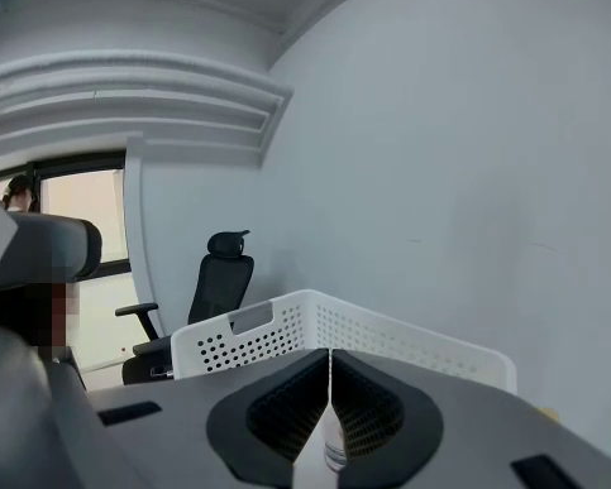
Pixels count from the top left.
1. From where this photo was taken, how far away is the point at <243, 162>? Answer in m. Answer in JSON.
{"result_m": 1.50}
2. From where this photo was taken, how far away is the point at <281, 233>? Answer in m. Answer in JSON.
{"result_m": 1.41}
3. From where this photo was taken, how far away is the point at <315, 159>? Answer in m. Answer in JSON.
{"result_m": 1.04}
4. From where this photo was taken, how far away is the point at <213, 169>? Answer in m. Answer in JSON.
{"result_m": 1.38}
